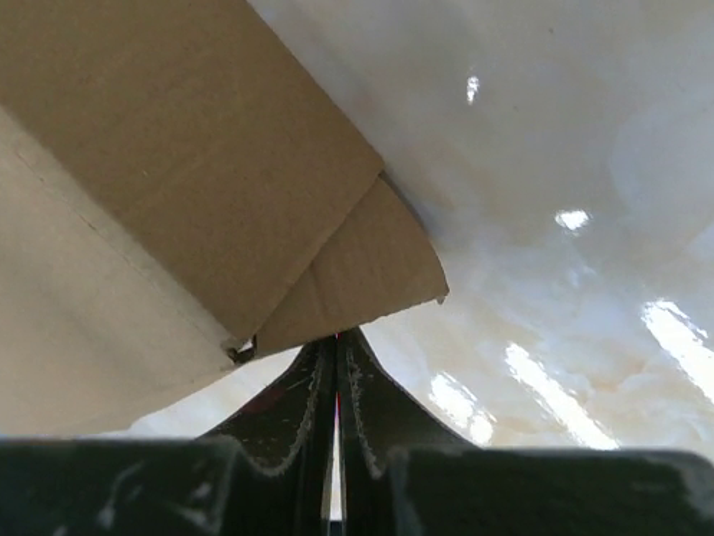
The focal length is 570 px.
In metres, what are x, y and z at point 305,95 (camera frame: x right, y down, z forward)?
(-0.012, -0.039, 0.126)

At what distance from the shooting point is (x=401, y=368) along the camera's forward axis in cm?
19.3

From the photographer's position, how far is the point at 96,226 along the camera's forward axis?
3.84 inches

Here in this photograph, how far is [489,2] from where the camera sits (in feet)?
0.329

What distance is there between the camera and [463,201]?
0.134 metres

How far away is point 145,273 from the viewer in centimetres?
10.1

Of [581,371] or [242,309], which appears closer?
[242,309]

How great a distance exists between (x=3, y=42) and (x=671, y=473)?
106 mm

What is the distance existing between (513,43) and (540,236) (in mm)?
45

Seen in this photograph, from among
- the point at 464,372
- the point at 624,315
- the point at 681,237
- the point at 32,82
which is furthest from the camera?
the point at 464,372

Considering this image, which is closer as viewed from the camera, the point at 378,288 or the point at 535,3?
the point at 535,3

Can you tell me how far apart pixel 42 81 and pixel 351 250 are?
0.225 ft

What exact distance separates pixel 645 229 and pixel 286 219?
7.4cm

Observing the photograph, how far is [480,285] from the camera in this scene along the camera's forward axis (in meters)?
0.149

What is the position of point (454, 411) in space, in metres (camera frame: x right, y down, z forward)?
(0.034, 0.049, 0.195)

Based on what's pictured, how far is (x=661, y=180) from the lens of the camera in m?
0.108

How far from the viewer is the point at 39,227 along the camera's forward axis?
10.7 centimetres
